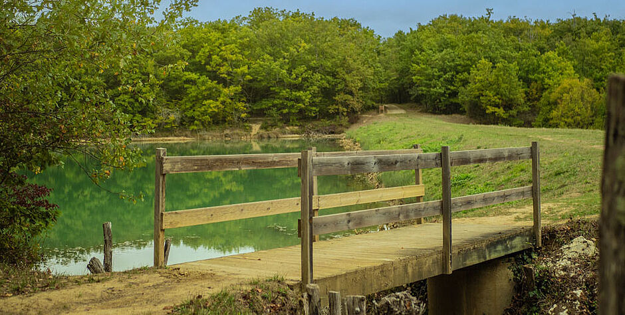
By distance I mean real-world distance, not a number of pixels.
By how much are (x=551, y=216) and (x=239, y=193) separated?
49.3 ft

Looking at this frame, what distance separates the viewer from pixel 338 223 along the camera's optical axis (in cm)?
633

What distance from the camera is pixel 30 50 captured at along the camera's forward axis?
322 inches

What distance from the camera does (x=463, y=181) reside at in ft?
62.6

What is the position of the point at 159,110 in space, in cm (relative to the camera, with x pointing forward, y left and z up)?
(1656, 453, 139)

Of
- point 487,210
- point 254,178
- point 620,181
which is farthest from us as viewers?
point 254,178

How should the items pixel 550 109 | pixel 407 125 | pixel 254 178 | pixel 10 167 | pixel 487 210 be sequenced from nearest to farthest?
pixel 10 167 → pixel 487 210 → pixel 254 178 → pixel 407 125 → pixel 550 109

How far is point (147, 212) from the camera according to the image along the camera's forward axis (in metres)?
19.5

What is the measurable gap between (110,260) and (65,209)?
1219cm

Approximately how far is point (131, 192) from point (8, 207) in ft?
52.1

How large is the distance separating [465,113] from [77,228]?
199 feet

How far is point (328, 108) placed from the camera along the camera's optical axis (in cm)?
7094

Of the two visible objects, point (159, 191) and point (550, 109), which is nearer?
point (159, 191)

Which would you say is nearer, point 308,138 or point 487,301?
point 487,301

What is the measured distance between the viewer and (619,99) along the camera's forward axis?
5.47ft

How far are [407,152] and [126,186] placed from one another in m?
18.7

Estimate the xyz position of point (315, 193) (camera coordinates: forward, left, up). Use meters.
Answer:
(8.88, -0.05, -0.58)

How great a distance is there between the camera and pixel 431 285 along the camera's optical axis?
31.0 feet

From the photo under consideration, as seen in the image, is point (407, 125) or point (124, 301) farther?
point (407, 125)

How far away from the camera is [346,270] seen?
257 inches

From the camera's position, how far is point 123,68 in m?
8.69

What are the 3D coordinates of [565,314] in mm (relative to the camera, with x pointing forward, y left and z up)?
(7934, -3601, -2229)

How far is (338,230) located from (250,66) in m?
67.4
